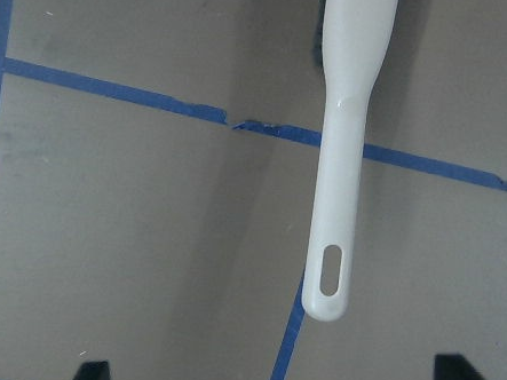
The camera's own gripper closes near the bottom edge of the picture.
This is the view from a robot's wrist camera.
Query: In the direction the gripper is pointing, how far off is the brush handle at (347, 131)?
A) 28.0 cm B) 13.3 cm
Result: B)
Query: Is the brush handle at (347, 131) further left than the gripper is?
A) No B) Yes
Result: A)
